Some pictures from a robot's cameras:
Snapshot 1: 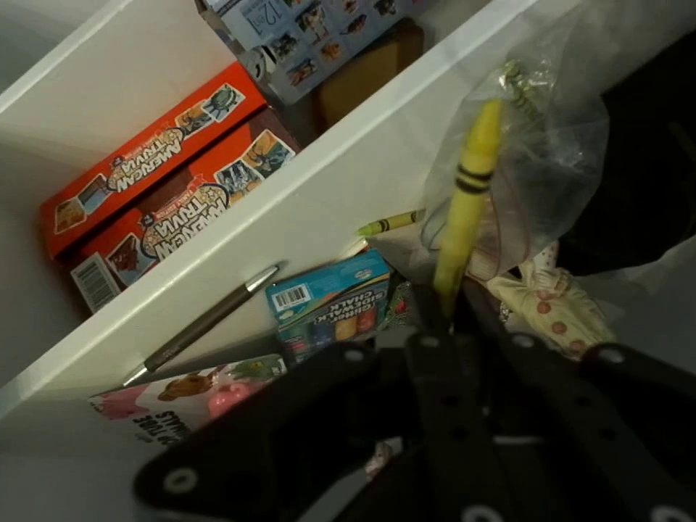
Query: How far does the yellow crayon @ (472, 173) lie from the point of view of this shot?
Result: About 13.3 cm.
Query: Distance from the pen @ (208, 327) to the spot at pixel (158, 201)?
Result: About 22.1 cm.
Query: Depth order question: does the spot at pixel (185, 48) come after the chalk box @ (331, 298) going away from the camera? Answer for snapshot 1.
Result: Yes.
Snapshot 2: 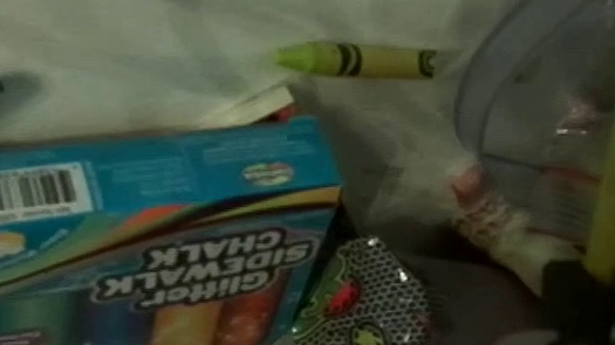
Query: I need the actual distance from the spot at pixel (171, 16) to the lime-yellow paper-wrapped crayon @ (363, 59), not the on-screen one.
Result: About 5.3 cm.
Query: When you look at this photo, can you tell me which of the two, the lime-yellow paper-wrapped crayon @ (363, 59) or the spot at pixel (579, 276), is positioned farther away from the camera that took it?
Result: The lime-yellow paper-wrapped crayon @ (363, 59).
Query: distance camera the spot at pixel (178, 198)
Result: About 20.3 cm.
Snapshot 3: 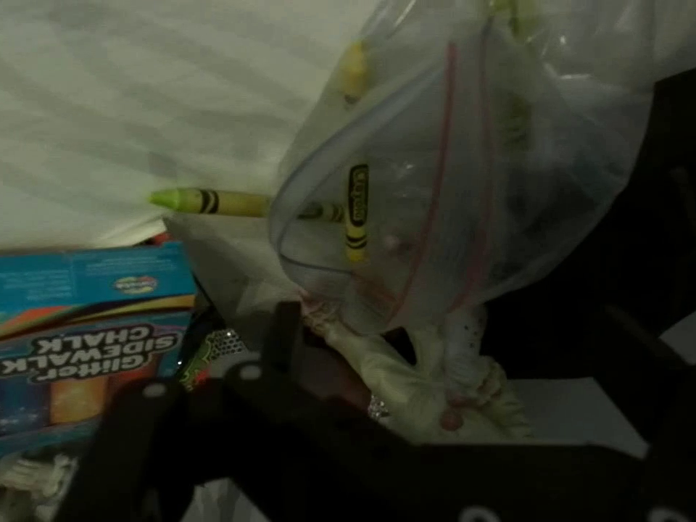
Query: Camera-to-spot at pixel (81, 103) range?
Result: About 14.3 cm.
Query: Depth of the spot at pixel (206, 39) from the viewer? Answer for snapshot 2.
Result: About 20.8 cm.
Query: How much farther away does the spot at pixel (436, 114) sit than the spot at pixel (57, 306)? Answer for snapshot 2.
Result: About 5.2 cm.
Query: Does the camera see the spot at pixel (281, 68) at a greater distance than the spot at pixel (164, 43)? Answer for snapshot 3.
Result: Yes.
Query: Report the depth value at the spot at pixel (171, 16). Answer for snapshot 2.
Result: About 19.9 cm.
